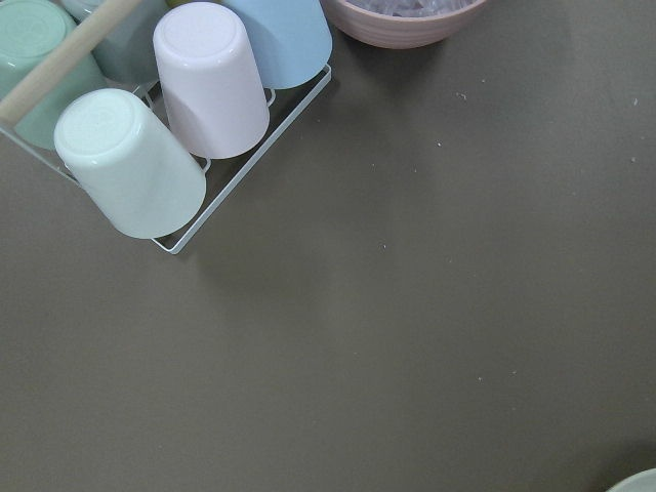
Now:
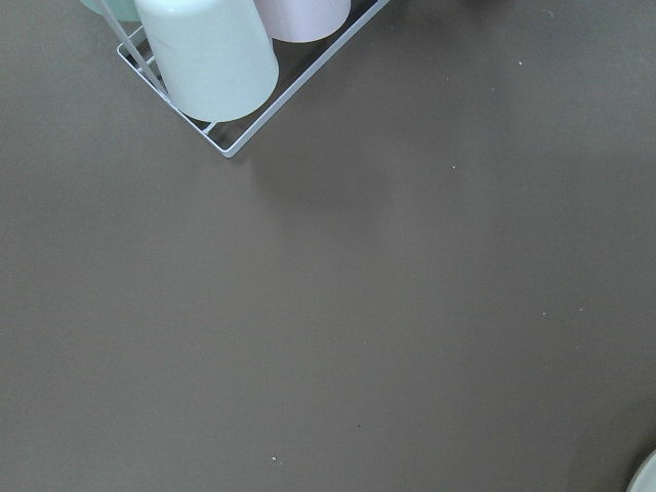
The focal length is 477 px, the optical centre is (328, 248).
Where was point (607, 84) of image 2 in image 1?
[520, 157]
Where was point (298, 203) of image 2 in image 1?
[242, 292]
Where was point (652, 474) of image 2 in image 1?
out of view
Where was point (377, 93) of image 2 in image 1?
[310, 183]
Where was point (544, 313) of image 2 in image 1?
[480, 378]
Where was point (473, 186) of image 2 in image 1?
[404, 262]
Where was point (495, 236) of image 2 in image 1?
[428, 308]
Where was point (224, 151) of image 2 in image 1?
[169, 250]
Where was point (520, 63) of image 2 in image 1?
[439, 144]
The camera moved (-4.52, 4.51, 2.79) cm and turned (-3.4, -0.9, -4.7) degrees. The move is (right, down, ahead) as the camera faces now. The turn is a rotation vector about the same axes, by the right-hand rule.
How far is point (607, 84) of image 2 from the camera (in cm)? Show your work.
Same point in image 1: (520, 157)
Lens distortion: small
With the camera's turn undone = (520, 157) rotated by (3.4, 0.9, 4.7) degrees = (539, 143)
Disparity in x = 539 - 607 = -68 px
Pixels from centre = 539 - 328 = 211 px
Depth = (focal length * move right - pixels from centre * move ahead) / disparity = (477 * (-4.52) - 211 * 2.79) / (-68) = (-2156.04 - 588.69) / (-68) = -2744.73 / (-68) = 40.4 cm
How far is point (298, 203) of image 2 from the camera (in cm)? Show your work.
Same point in image 1: (242, 292)
Lens distortion: small
With the camera's turn undone = (242, 292) rotated by (3.4, 0.9, 4.7) degrees = (248, 257)
Disparity in y = 257 - 203 = 54 px
Pixels from centre = 257 - 248 = 9 px
Depth = (focal length * move down - pixels from centre * move ahead) / disparity = (477 * 4.51 - 9 * 2.79) / 54 = (2151.27 - 25.11) / 54 = 2126.16 / 54 = 39.4 cm
